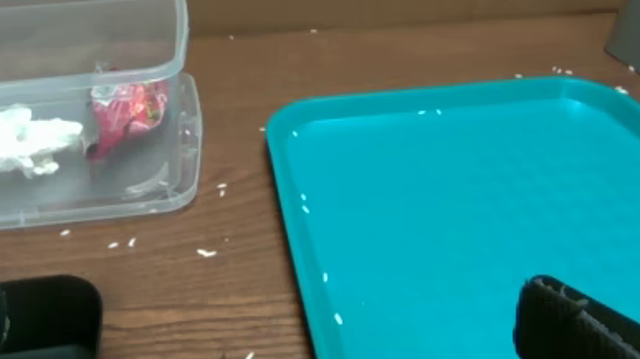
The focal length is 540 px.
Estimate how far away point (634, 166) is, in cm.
38.9
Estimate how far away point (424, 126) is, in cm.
44.0
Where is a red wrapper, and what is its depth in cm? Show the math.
Pixel: (126, 105)
Edges: (96, 120), (161, 120)
Size in pixels = 161 − 96 = 65 px
Actual size ≈ 3.9 cm
Depth = focal length × actual size ÷ size in pixels = 540 × 3.9 ÷ 65 = 32.4 cm
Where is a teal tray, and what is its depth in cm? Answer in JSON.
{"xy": [465, 189], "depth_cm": 37.1}
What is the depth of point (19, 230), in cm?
34.8
